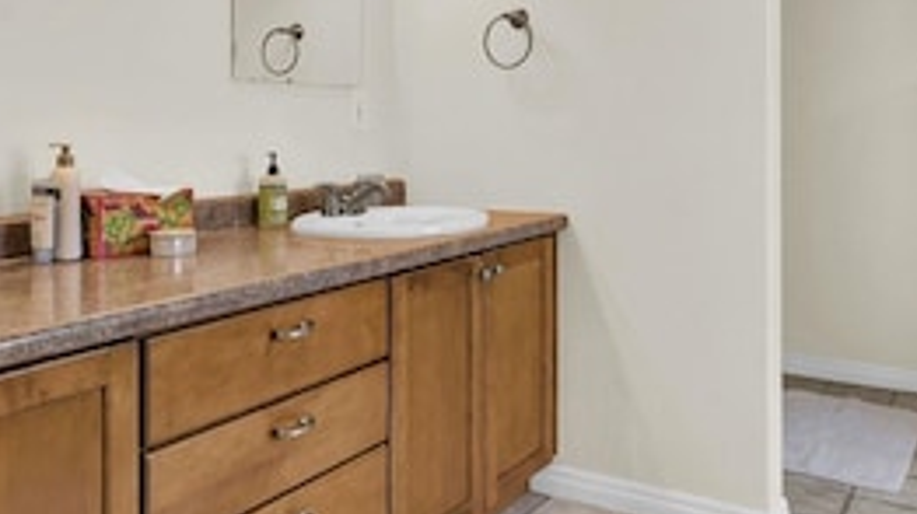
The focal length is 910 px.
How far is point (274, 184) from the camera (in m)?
2.35
